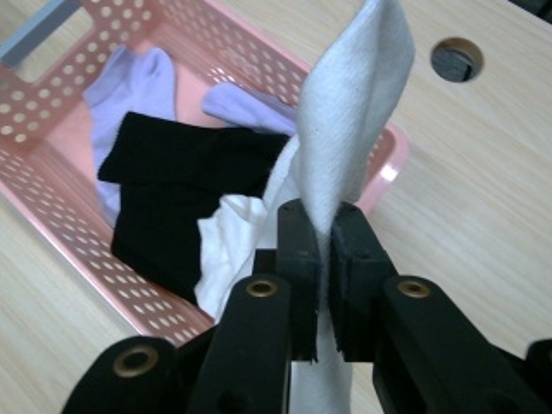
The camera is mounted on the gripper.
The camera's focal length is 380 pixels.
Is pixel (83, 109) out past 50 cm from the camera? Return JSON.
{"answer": false}

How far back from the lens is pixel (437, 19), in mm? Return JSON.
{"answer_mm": 359}

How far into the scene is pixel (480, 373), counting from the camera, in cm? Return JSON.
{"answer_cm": 4.8}

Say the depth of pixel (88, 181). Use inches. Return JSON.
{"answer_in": 13.7}

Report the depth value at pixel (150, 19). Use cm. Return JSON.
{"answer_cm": 36.8}

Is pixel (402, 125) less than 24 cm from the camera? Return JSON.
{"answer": false}

